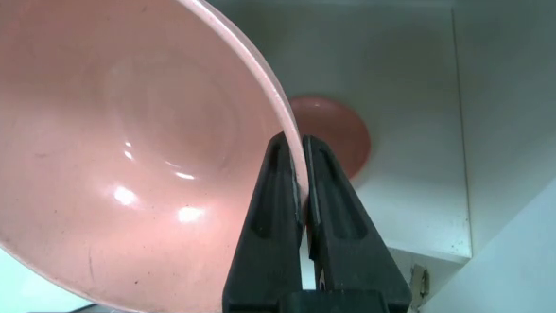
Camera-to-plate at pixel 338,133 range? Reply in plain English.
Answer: That's 430 mm.
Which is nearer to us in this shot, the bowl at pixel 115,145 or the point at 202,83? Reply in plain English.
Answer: The point at 202,83, it seems.
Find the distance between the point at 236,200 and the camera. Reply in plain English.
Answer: The point at 236,200 sits about 155 mm away.
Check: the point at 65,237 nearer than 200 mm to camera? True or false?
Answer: True.
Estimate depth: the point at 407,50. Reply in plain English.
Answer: The camera is 561 mm from the point at 407,50.
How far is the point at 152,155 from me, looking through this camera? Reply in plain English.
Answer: Around 167 mm.
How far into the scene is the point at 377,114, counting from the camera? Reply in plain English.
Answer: Estimated at 466 mm.
